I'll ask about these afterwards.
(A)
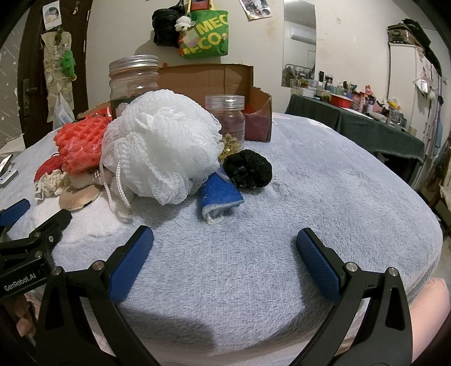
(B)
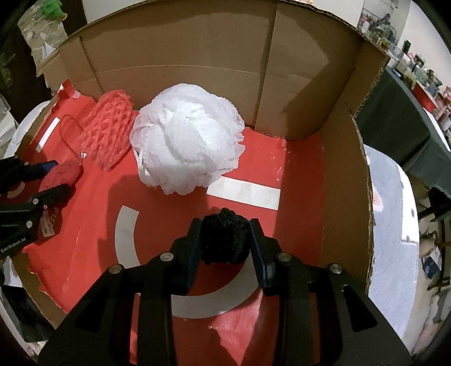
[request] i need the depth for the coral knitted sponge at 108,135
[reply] Approximately 13.3 cm
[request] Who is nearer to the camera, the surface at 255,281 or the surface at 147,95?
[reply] The surface at 255,281
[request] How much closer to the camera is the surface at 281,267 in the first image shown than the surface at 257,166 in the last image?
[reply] 7.6 cm
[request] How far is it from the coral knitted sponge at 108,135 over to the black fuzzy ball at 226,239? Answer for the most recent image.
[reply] Approximately 13.7 cm
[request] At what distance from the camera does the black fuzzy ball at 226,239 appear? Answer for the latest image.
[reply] Approximately 10.2 cm
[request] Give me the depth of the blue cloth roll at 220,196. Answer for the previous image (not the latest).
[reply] Approximately 11.9 cm
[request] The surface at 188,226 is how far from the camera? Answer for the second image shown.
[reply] Approximately 13.7 cm
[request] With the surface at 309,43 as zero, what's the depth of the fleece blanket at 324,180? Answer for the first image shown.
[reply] Approximately -78.7 cm
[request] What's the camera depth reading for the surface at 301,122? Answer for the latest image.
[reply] Approximately 15.3 cm
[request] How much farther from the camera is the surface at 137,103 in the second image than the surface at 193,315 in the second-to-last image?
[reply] 12.4 cm
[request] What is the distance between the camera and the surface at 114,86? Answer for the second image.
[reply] Approximately 16.4 cm
